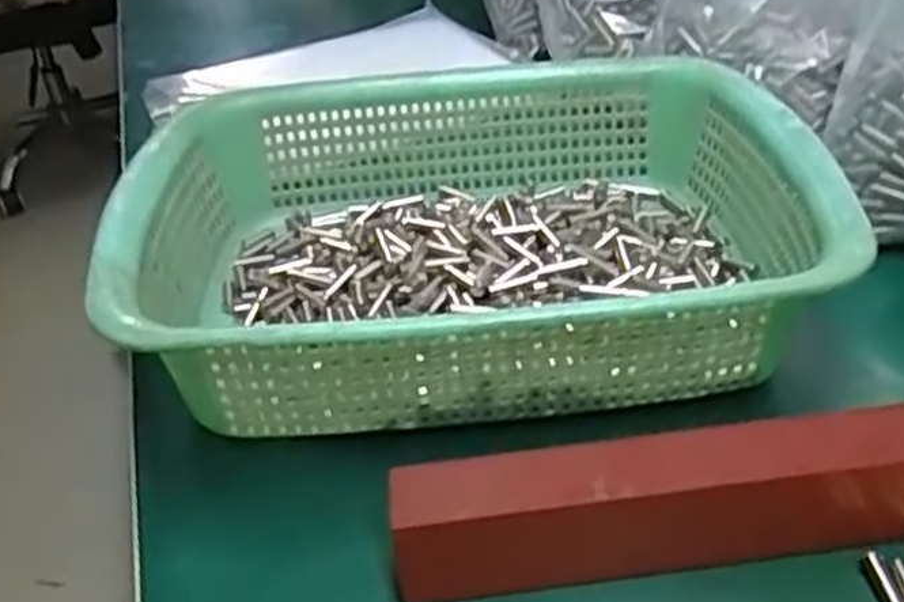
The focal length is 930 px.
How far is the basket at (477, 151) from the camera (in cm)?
41.9
